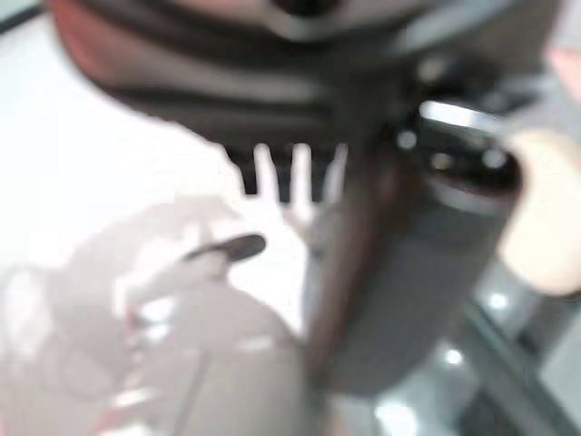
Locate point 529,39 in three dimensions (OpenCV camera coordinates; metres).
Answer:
(0.036, -0.030, 0.043)

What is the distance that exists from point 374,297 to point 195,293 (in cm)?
12.1

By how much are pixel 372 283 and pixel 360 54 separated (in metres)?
0.046

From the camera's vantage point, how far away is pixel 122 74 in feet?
0.166

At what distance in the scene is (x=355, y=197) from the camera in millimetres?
64

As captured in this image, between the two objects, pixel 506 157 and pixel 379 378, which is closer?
pixel 506 157

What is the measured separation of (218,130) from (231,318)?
102 millimetres

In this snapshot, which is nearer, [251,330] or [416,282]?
[416,282]

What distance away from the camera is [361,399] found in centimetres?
9.5

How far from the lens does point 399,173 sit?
2.15 inches

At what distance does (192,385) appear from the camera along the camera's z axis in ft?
0.350

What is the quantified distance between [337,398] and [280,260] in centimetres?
49.6

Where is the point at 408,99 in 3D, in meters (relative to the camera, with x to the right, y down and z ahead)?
(0.020, -0.025, 0.053)

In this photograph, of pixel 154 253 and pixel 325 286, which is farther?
pixel 154 253

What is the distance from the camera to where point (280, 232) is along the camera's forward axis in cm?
59.7

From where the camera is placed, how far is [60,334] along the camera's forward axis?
19.77 inches

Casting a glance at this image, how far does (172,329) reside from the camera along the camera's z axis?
18.5 cm

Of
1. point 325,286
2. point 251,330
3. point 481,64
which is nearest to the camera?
point 481,64

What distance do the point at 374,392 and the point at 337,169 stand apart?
0.100 metres

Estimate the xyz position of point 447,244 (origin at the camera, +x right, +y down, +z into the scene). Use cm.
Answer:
(2.8, 0.3, 5.4)

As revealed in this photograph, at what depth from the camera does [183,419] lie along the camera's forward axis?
9.7 cm

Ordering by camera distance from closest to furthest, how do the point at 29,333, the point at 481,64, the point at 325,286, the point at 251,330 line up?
the point at 481,64 → the point at 325,286 → the point at 251,330 → the point at 29,333

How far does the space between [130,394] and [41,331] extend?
0.534 metres
